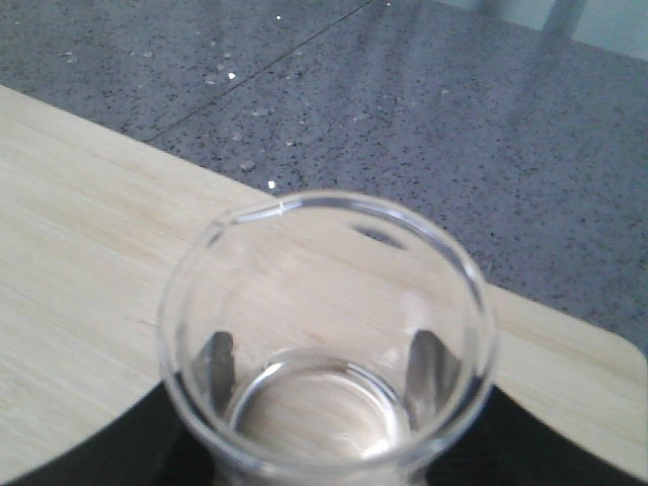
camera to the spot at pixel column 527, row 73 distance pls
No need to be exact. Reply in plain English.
It's roughly 13 in from the lens.
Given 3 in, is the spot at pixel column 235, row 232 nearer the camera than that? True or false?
False.
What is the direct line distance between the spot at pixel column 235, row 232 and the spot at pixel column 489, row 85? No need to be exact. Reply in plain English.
They're about 9 in apart.
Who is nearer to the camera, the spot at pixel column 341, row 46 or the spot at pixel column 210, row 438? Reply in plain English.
That's the spot at pixel column 210, row 438.
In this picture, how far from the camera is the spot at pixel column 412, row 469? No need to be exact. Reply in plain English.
Close to 4 in.
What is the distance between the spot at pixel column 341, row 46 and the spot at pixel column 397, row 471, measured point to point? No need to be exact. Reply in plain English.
It comes to 12 in.
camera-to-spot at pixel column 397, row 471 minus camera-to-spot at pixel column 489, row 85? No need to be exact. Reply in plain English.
Around -9 in, I think.
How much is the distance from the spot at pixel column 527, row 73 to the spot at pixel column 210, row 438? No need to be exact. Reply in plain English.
Around 13 in.
